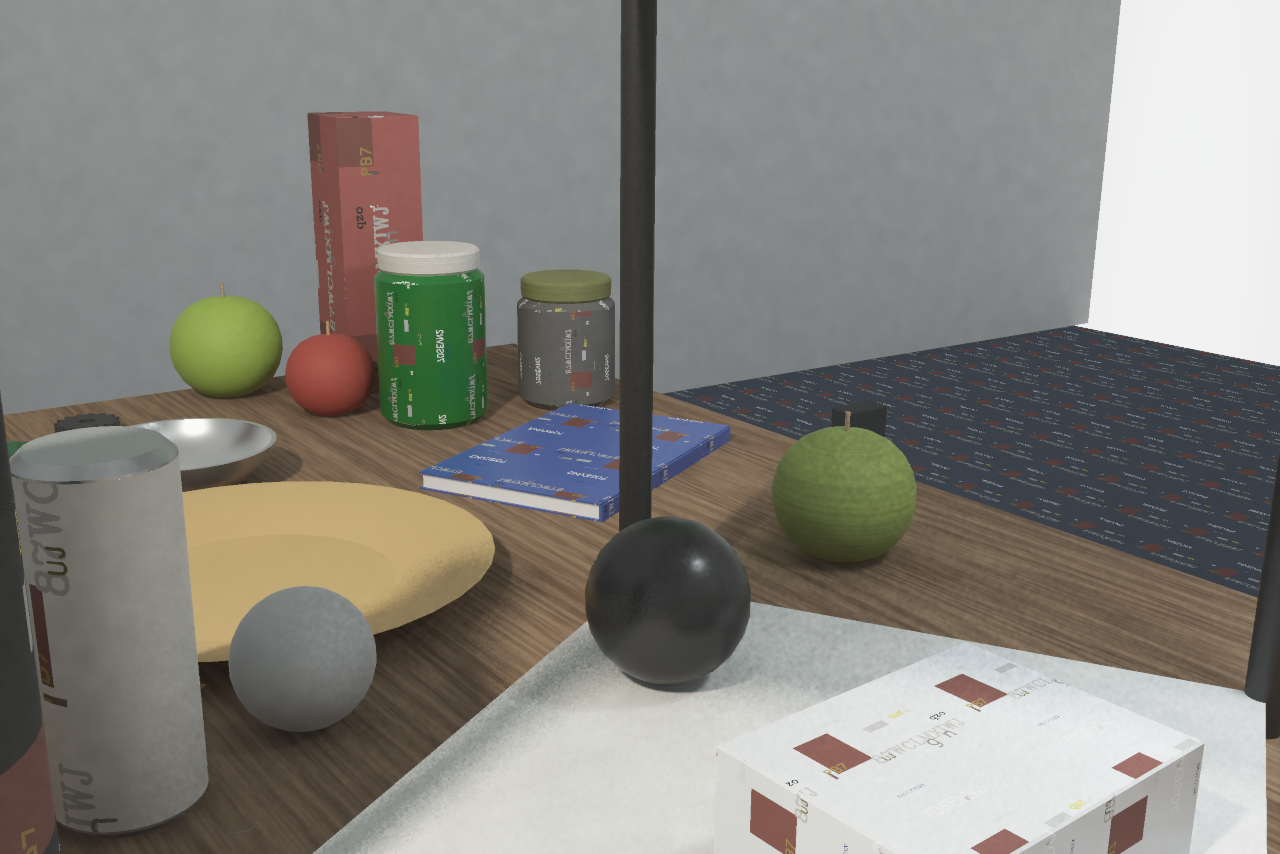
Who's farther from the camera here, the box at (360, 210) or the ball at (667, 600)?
the box

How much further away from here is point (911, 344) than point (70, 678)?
456.4 centimetres

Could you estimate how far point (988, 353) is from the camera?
499.9 centimetres

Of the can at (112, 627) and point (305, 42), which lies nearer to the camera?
the can at (112, 627)

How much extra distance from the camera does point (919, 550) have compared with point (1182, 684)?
18.4 centimetres

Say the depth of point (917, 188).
482.5 centimetres

